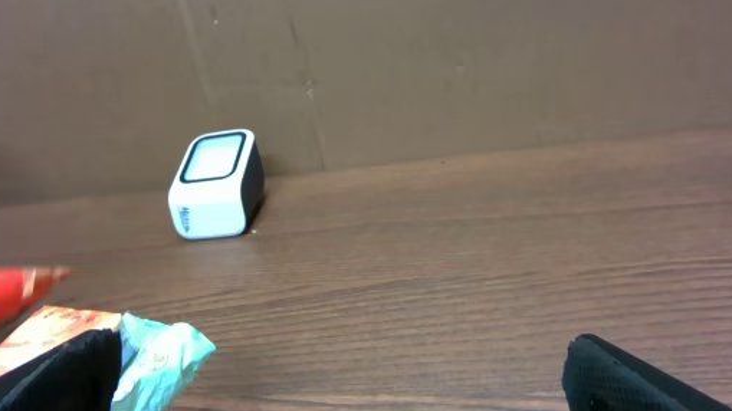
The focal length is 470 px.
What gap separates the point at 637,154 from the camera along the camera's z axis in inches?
21.12

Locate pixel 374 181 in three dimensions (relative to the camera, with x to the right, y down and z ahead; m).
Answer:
(0.010, -0.030, 0.591)

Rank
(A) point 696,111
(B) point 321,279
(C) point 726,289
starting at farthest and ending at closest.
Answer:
(A) point 696,111 > (B) point 321,279 > (C) point 726,289

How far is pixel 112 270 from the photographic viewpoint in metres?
0.51

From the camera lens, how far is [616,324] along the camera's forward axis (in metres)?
0.33

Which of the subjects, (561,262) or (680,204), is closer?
(561,262)

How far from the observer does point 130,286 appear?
47.2 cm

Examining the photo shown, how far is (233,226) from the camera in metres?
0.52

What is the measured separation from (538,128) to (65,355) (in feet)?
1.94

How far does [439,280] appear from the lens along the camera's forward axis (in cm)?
40.1

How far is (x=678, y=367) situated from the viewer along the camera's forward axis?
293mm

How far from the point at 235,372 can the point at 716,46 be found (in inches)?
23.32

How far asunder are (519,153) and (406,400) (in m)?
0.39

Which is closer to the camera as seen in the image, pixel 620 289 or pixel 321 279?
pixel 620 289

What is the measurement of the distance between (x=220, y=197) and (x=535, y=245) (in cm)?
32.2

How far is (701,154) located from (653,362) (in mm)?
319

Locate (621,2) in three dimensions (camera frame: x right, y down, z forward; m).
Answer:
(0.278, -0.221, 0.507)

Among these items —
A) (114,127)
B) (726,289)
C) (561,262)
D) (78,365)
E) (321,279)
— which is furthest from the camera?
(114,127)

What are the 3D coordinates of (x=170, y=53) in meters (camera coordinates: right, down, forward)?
(-0.261, -0.202, 0.600)

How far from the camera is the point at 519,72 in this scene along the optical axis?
55.8cm

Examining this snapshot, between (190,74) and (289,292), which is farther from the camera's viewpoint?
(190,74)

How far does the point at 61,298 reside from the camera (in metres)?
0.47

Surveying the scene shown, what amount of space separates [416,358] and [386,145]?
35.0cm
